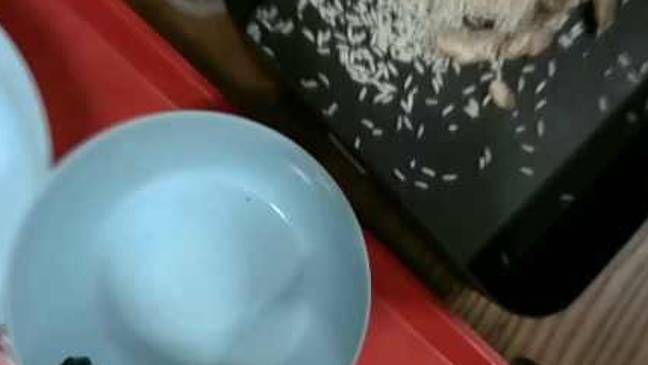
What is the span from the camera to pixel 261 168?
188mm

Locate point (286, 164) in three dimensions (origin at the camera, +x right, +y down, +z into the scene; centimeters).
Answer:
(-1.3, -0.6, 17.6)

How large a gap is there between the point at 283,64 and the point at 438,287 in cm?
12.2

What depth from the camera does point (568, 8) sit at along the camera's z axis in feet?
0.804

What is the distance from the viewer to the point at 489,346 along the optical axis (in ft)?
0.732

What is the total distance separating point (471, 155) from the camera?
230 millimetres

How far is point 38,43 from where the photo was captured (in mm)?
205

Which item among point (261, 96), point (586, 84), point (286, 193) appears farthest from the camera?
point (586, 84)

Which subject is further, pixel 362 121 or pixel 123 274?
pixel 362 121

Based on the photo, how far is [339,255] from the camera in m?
0.179

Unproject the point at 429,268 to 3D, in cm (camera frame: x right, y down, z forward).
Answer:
(4.8, 3.9, 22.3)

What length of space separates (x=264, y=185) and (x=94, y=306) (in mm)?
81

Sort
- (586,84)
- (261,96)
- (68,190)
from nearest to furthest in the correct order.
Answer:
(68,190) → (261,96) → (586,84)

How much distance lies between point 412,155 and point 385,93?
3.1cm

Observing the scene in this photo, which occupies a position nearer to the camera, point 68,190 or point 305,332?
point 68,190

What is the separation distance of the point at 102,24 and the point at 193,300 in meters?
0.122

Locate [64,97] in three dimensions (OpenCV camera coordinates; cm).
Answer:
(-11.0, -3.6, 20.4)

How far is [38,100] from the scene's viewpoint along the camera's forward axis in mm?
184

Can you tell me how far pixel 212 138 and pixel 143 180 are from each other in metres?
0.036

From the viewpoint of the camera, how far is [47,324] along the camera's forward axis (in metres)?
0.160

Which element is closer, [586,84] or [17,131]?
[17,131]

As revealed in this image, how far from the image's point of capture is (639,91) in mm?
249

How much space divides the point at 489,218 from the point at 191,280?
137 millimetres
